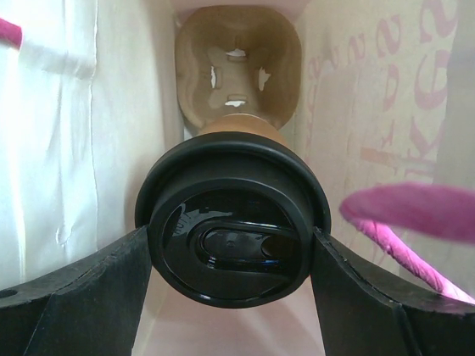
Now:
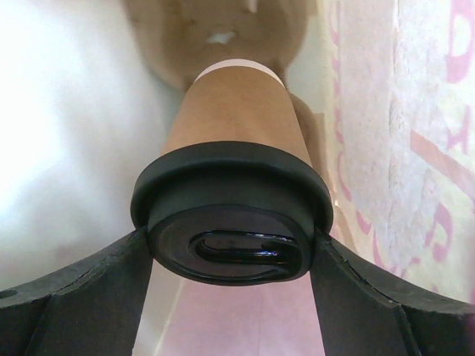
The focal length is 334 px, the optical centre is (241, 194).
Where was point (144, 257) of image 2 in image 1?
on the gripper
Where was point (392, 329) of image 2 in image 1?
on the gripper
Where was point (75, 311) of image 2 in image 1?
on the gripper
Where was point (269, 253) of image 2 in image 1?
moved
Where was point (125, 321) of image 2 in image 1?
on the gripper
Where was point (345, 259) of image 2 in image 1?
on the gripper
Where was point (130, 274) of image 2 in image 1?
on the gripper
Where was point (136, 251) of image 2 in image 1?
on the gripper
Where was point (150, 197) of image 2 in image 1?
moved
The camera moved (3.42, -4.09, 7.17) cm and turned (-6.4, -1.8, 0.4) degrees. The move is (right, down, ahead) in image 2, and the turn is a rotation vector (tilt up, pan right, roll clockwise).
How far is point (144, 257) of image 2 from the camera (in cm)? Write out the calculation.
Match in image 1: it moves with the camera, so can't triangulate
Estimated depth ≈ 13.6 cm
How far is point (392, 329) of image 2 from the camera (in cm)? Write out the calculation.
Match in image 1: it moves with the camera, so can't triangulate
Estimated depth ≈ 6.5 cm
